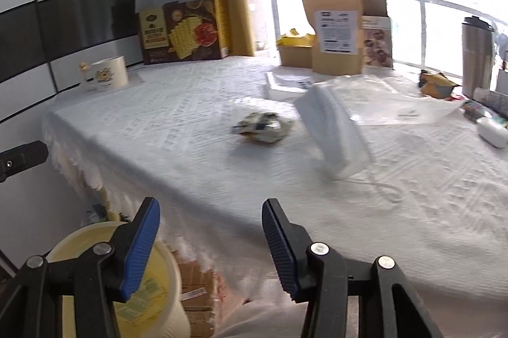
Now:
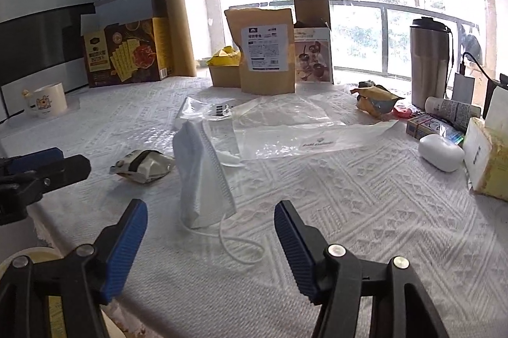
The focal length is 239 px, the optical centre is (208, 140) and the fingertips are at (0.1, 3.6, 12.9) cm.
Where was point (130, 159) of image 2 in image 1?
[253, 120]
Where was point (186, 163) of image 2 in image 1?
[316, 123]
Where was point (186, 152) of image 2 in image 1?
[316, 113]
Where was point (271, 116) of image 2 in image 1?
[358, 92]
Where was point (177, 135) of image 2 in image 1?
[301, 99]
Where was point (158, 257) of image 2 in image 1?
[318, 205]
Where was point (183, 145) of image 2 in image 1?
[311, 107]
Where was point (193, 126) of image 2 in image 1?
[322, 90]
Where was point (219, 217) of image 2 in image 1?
[357, 169]
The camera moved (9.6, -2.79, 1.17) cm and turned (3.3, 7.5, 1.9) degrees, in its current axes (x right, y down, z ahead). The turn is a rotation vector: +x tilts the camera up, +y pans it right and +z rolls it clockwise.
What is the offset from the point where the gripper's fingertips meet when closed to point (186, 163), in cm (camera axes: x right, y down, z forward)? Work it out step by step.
In image 1: (316, 123)
Lens distortion: too large to triangulate
Estimated depth ≈ 21.4 cm
Right of the camera = (x - centre x) * depth / focal length = (186 - 208) * 21.4 / 239 = -2.0 cm
Down from the camera = (y - centre y) * depth / focal length = (163 - 140) * 21.4 / 239 = 2.1 cm
Offset = (right, down, depth) - fingertips = (-2.0, 2.1, 21.4) - (0.1, 3.6, 12.9) = (-2.1, -1.5, 8.5) cm
If I closed now, would that point be between the fingertips? no
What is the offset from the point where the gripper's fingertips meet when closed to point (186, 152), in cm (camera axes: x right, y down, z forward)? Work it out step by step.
In image 1: (316, 113)
Lens distortion: too large to triangulate
Estimated depth ≈ 21.8 cm
Right of the camera = (x - centre x) * depth / focal length = (186 - 208) * 21.8 / 239 = -2.0 cm
Down from the camera = (y - centre y) * depth / focal length = (152 - 140) * 21.8 / 239 = 1.1 cm
Offset = (right, down, depth) - fingertips = (-2.0, 1.1, 21.8) - (0.1, 3.6, 12.9) = (-2.1, -2.5, 8.9) cm
If I closed now, would that point be between the fingertips? no
